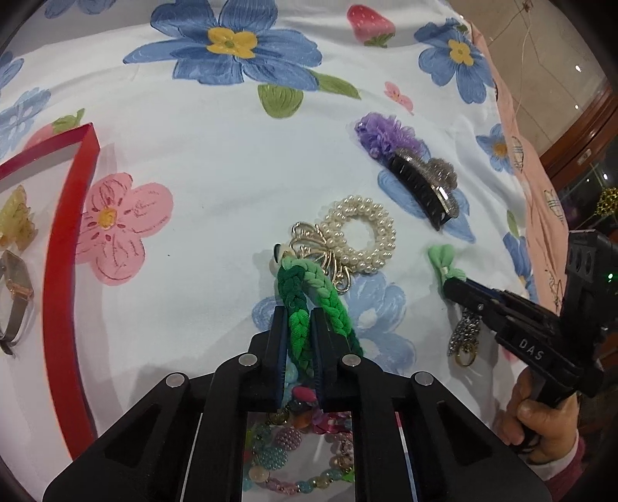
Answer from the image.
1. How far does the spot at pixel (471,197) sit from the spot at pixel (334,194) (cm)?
I get 28.3cm.
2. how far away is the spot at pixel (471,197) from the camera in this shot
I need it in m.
It's roughly 0.301m from the lens.
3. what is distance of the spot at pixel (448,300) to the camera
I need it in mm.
About 176mm.
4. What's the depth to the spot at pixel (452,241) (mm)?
Depth: 210mm.
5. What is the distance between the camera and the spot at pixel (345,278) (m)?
0.150m or so.
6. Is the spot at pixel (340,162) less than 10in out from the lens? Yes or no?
yes
